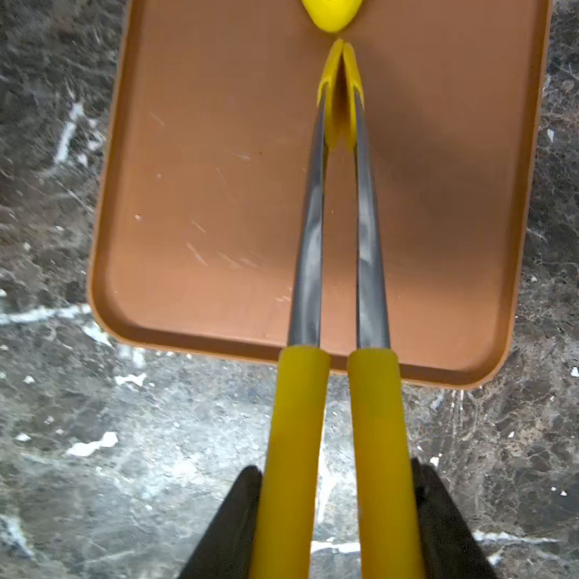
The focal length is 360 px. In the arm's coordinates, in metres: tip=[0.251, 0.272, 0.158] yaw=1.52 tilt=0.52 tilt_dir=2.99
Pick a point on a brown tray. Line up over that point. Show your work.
Brown tray: pixel (223, 53)
Spot straight below the gripper: (334, 481)
Gap right in the image ≈ -0.066 m
Gap up in the image ≈ 0.192 m
Image right, in the arm's axes = (cos(yaw), sin(yaw)) = (cos(1.52), sin(1.52)) = (0.051, 0.999)
Image up, in the arm's axes = (-sin(yaw), cos(yaw)) = (-0.999, 0.051)
Move = gap right × image right + gap up × image up = -0.066 × (0.051, 0.999) + 0.192 × (-0.999, 0.051) = (-0.195, -0.056) m
Goal = tip + move = (0.251, 0.272) + (-0.195, -0.056) = (0.056, 0.216) m
Length of the move = √((-0.195)² + (-0.056)²) = 0.203 m
Already lined up (within 0.02 m)? 0.203 ≥ 0.02, so no
